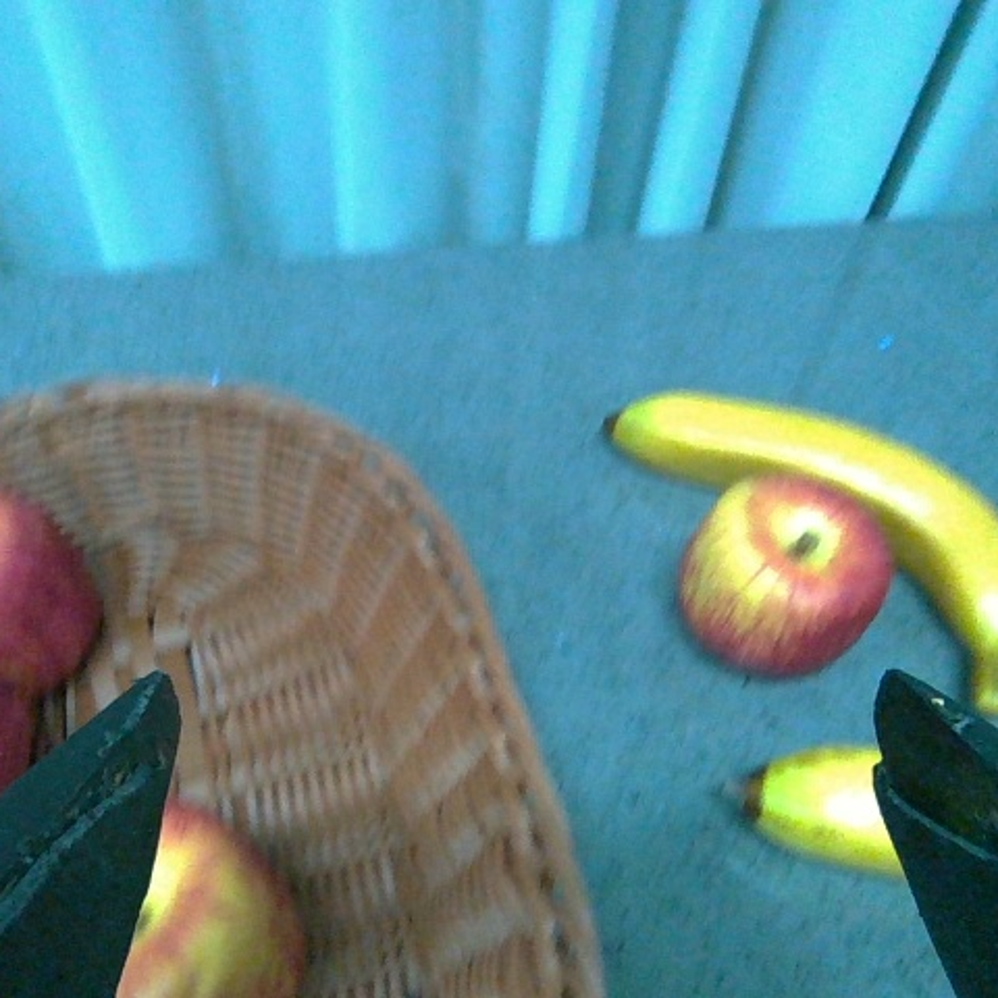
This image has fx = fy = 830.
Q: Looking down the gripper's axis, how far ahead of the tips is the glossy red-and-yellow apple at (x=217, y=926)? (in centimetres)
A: 3.8 centimetres ahead.
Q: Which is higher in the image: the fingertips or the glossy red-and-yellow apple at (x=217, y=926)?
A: The fingertips are higher in the image.
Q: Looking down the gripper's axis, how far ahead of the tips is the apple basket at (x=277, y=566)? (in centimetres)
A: 19.5 centimetres ahead.
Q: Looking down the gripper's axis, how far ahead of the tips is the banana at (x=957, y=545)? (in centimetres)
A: 19.2 centimetres ahead.
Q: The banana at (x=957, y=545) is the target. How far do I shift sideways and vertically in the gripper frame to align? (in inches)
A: The gripper should go 7.6 inches right and 4.0 inches down.
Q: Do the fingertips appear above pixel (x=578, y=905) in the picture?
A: Yes.
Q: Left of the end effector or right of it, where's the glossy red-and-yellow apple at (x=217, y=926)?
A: Left, that's it.
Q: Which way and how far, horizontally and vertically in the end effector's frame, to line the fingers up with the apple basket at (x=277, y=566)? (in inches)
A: You'd move 2.8 inches left and 4.4 inches down.
